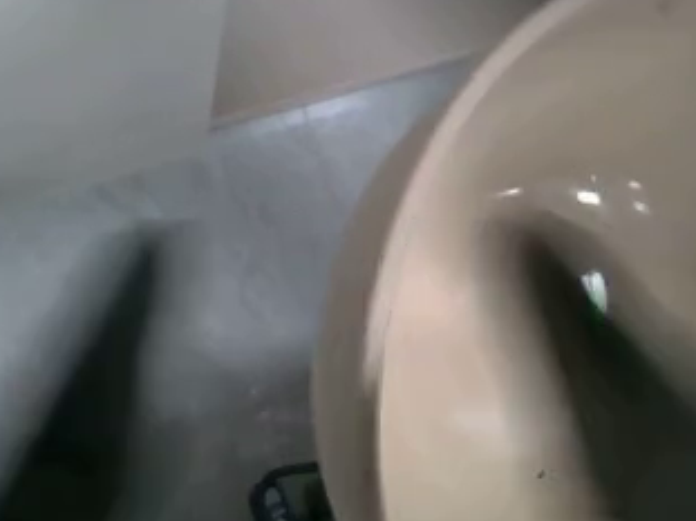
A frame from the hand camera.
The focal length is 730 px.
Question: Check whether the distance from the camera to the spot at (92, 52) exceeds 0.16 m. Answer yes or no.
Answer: Yes.

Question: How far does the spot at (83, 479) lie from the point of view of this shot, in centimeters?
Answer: 63.8 cm.

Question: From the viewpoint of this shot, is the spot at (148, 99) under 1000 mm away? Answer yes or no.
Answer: Yes.

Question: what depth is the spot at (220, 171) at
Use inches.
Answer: 27.3 in.

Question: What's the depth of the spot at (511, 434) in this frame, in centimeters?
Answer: 13.3 cm.

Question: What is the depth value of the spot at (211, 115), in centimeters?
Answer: 51.6 cm.

